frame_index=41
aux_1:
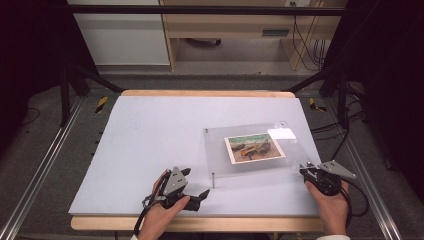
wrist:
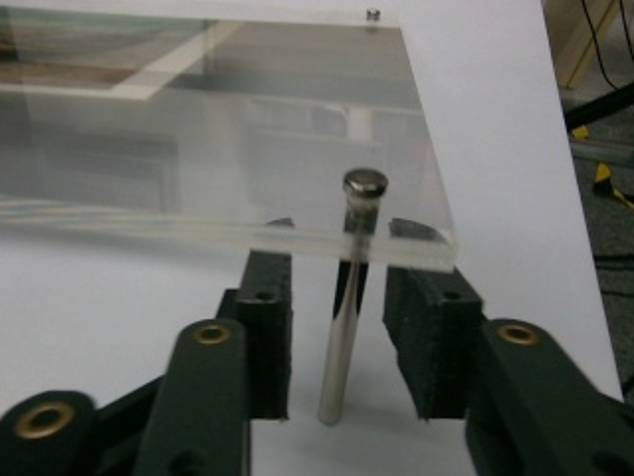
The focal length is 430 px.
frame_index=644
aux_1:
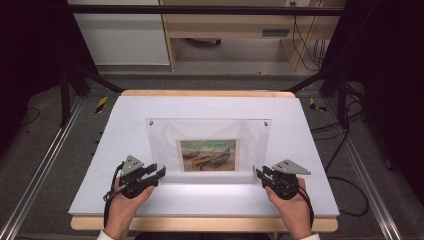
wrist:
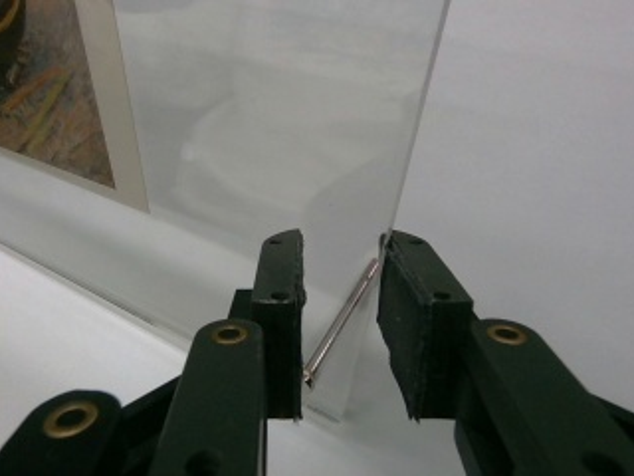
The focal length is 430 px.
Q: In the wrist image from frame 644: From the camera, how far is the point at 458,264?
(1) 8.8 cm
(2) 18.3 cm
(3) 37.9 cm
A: 2
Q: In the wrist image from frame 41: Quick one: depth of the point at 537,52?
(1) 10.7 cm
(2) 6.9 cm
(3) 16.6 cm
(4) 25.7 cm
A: 4
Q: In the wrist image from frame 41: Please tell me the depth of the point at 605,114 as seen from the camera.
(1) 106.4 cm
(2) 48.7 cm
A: 1
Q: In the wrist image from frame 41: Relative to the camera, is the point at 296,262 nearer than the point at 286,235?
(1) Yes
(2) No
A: 2
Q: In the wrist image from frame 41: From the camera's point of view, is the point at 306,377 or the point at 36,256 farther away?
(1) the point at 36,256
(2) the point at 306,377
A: 1
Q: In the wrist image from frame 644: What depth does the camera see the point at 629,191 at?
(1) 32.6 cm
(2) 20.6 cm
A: 2
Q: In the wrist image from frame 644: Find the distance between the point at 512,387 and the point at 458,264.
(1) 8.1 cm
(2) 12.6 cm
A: 2
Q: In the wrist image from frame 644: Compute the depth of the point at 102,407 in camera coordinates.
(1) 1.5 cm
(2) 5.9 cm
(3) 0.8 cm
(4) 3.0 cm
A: 2
